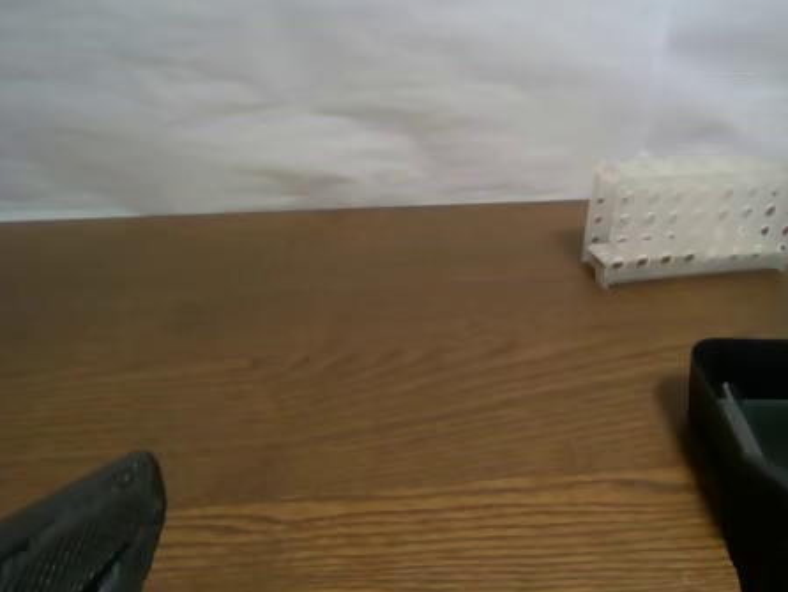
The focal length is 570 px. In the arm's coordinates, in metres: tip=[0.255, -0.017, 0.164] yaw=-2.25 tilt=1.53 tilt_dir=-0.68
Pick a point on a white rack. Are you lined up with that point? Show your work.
White rack: pixel (691, 216)
Going straight down, the gripper lands: below the image
Offset right in the image: about 0.187 m
Offset up in the image: about 0.378 m
Image right, in the arm's axes = (cos(yaw), sin(yaw)) = (cos(-2.25), sin(-2.25)) = (-0.628, -0.778)
Image up, in the arm's axes = (-sin(yaw), cos(yaw)) = (0.778, -0.628)
Move = offset right * image right + offset up * image up = 0.187 * (-0.628, -0.778) + 0.378 * (0.778, -0.628) = (0.177, -0.383) m
Target = tip + move = (0.255, -0.017) + (0.177, -0.383) = (0.432, -0.400) m
Distance to move = sqrt(0.177^2 + (-0.383)^2) = 0.422 m
Lined up (within 0.02 m)? 0.422 >= 0.02, so no
